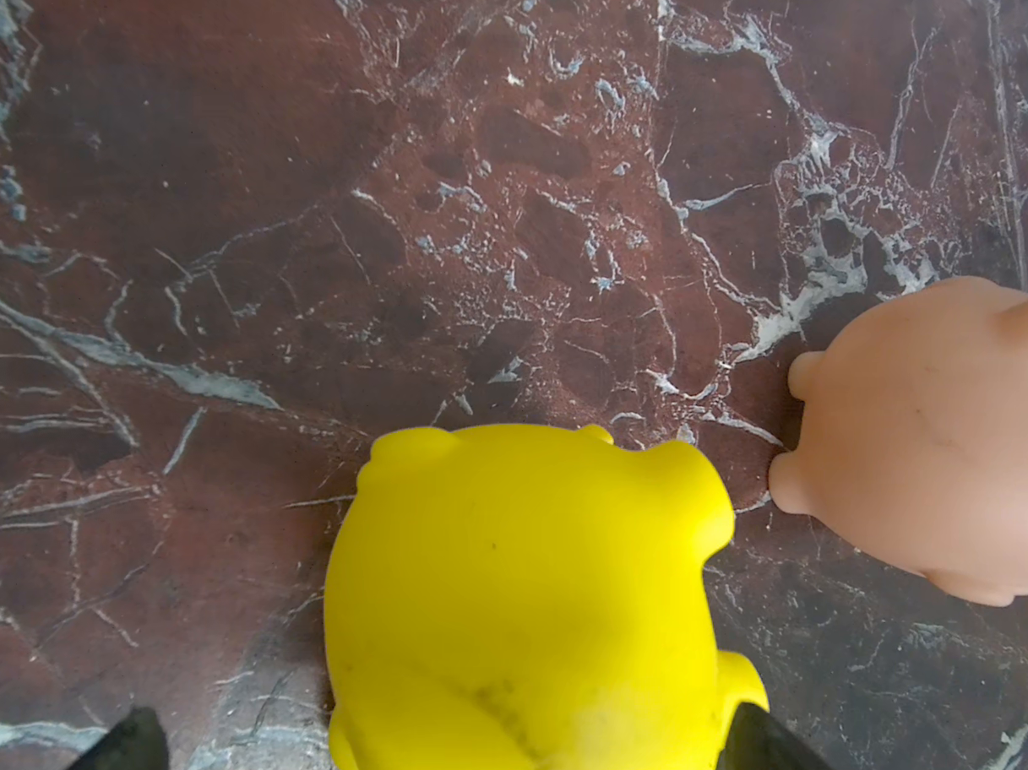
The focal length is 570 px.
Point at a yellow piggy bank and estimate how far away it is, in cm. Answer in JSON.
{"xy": [538, 692], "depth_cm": 11.2}
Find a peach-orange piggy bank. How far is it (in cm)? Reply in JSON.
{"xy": [982, 411], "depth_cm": 20.2}
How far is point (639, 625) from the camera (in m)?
0.115
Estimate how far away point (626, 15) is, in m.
0.255
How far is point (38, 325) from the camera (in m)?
0.164
